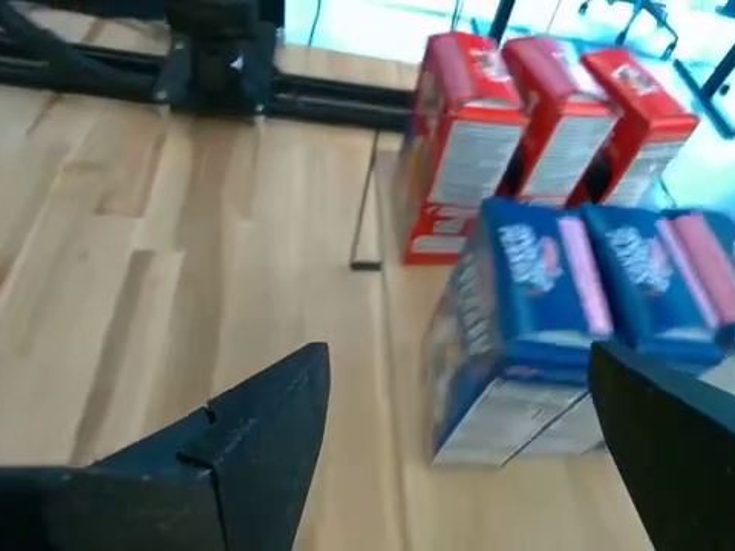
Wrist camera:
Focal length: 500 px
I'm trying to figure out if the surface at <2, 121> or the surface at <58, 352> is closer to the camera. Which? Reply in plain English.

The surface at <58, 352>, it seems.

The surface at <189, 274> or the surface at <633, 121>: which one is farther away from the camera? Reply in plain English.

The surface at <189, 274> is further away.

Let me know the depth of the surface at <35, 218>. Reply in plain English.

Roughly 49.0 centimeters from the viewpoint.

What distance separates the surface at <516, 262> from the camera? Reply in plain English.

Maybe 17.5 centimeters.

